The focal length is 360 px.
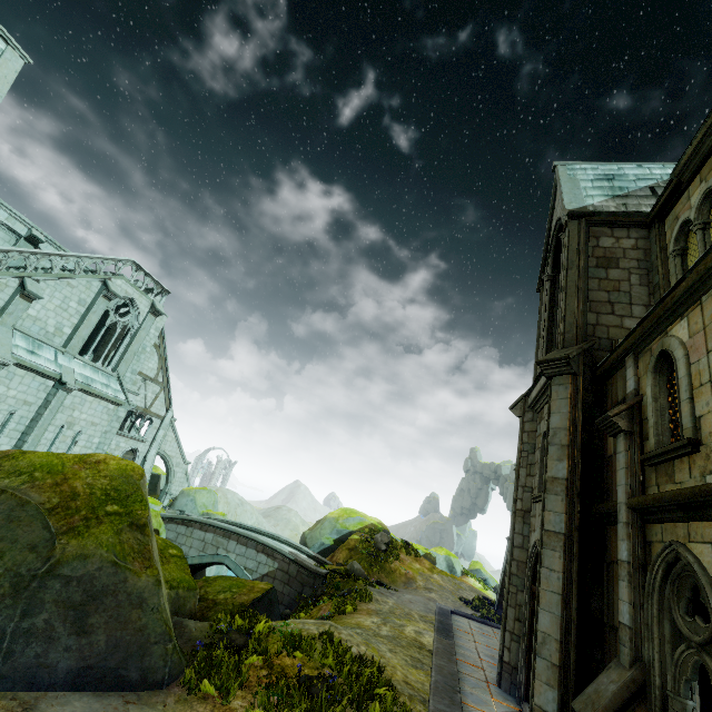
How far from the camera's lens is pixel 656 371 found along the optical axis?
23.0ft

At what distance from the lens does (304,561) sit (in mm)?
19688

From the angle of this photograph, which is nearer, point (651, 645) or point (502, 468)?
point (651, 645)

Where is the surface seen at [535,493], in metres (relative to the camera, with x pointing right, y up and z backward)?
(5.65, -4.32, -11.19)

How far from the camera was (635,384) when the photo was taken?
7.69m

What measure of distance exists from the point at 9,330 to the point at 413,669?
20.9 m

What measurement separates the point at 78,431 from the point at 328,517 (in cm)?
1730

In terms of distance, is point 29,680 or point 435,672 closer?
point 29,680

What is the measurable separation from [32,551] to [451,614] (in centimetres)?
1728

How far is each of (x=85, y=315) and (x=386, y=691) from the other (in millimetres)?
21586

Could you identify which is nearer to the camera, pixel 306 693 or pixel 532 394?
pixel 306 693

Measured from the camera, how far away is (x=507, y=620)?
1061cm

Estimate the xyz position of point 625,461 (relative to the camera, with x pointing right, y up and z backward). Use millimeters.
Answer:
(5391, -2101, -7113)

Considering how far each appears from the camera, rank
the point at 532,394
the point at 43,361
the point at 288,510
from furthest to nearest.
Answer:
the point at 288,510 > the point at 43,361 > the point at 532,394

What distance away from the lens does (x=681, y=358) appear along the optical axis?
6191 millimetres

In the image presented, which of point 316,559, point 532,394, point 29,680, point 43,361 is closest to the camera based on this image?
point 29,680

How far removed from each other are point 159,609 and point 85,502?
2874 millimetres

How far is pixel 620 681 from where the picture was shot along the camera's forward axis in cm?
575

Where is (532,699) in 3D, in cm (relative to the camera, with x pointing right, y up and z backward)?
(360, -701, -727)

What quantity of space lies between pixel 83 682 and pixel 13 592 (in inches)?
75.2

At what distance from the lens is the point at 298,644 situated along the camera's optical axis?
26.6 ft

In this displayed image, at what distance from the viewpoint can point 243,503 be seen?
6116cm

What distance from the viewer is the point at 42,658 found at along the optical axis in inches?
227
